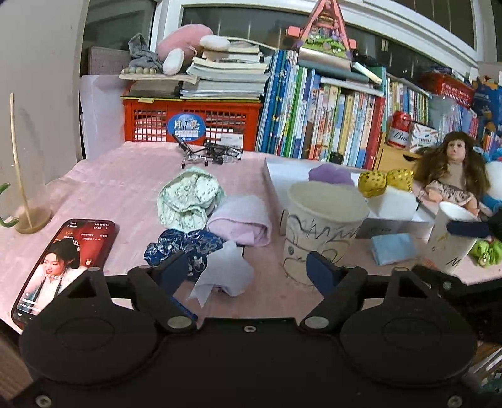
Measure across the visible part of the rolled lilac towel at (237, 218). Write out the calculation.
Real span ≈ 6.7 cm
Opposite edges: (209, 217), (270, 221)
Span in the image = √((270 - 209)² + (221 - 217)²) = 61 px
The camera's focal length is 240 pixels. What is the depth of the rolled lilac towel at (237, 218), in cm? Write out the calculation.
Depth = focal length × real span / span in the image = 240 × 6.7 / 61 = 26.4 cm
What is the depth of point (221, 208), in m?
0.27
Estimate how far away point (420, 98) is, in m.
0.58
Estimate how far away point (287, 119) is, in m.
0.60
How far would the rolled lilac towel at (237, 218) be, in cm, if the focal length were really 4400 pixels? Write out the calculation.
Depth = focal length × real span / span in the image = 4400 × 6.7 / 61 = 483.3 cm
